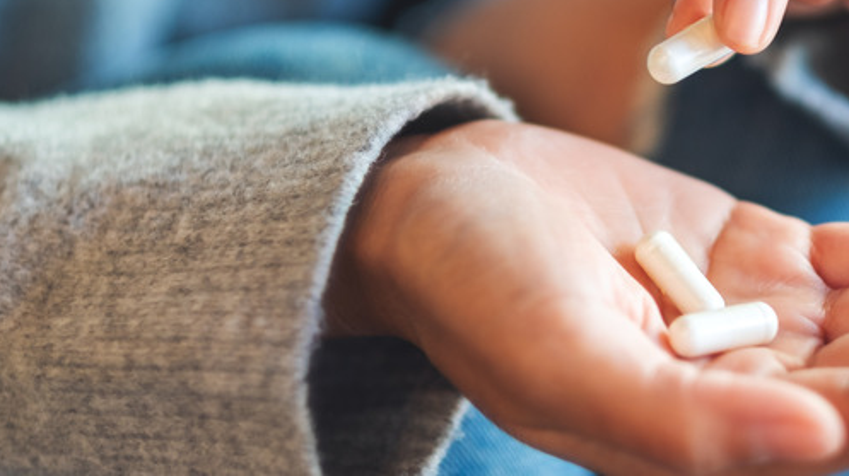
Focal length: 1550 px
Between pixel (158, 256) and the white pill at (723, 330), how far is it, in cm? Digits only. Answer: 10.7
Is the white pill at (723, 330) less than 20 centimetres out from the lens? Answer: Nope.
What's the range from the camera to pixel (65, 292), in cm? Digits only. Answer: 29.3
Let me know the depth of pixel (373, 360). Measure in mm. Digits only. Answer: 310
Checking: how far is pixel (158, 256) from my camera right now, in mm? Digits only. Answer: 291
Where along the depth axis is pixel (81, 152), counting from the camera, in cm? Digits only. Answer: 31.8
